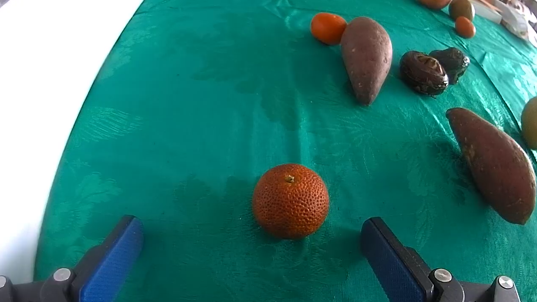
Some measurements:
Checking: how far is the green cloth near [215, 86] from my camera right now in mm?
174 mm
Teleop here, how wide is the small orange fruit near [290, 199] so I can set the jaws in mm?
31 mm
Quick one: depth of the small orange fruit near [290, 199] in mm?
97 mm
